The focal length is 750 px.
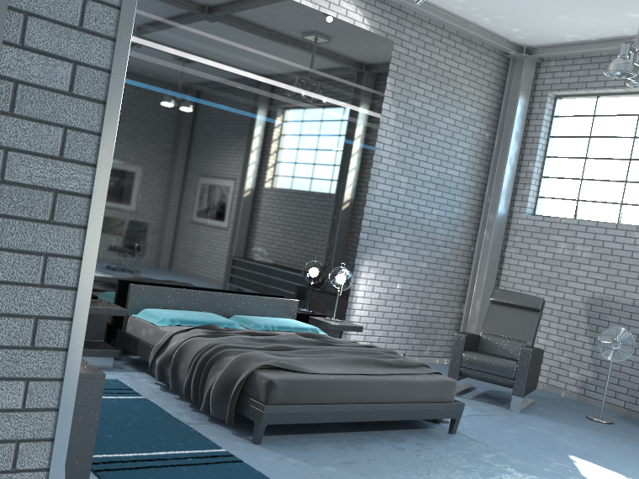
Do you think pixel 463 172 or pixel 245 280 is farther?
pixel 463 172

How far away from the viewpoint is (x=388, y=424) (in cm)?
572

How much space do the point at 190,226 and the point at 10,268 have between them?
17.0 ft

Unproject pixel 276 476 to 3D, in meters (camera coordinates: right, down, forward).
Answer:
(-0.24, 1.32, 4.08)

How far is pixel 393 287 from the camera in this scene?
28.5 feet

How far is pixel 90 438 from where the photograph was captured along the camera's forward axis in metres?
2.91

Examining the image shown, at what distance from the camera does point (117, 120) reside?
5.63ft

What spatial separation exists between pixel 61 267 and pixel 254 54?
560 centimetres

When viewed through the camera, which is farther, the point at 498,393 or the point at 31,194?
the point at 498,393

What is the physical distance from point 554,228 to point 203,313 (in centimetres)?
451

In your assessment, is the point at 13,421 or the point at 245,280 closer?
the point at 13,421

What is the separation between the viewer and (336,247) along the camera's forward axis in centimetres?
788

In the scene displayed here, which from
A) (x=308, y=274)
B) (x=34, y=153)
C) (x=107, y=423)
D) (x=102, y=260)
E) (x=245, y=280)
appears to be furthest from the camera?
(x=308, y=274)

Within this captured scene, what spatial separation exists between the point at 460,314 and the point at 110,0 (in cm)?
824

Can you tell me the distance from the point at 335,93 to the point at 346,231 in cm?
143

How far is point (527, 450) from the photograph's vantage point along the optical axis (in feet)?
18.6

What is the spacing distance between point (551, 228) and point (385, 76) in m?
2.74

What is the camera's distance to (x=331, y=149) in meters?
7.68

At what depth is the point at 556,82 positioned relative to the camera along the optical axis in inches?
360

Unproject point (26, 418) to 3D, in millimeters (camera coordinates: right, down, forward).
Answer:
(-668, 407, 1664)

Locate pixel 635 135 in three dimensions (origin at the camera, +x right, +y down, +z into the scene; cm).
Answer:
(351, -115, 846)

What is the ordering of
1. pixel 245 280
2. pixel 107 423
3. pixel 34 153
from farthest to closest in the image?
pixel 245 280 > pixel 107 423 > pixel 34 153

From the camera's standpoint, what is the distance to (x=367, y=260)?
8371 millimetres
